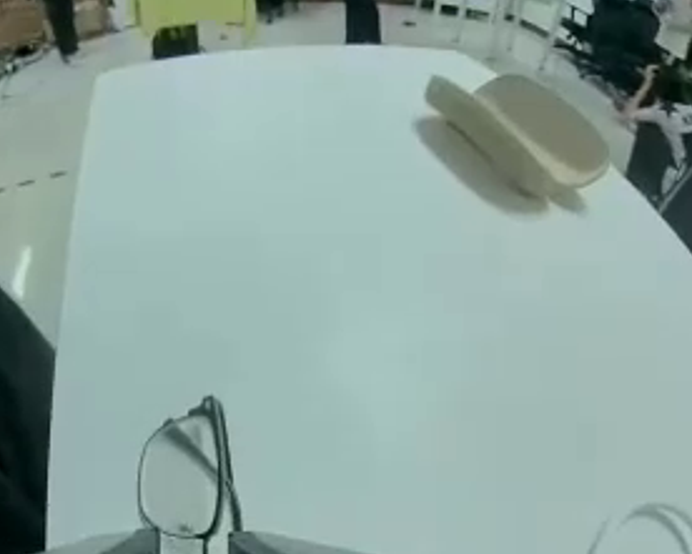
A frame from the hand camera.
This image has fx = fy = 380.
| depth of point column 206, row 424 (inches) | 6.4 |
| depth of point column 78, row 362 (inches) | 6.5 |
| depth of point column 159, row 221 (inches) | 10.0 |
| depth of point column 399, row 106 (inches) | 17.9 |
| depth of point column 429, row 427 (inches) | 7.6 |
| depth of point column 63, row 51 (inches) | 106.4 |
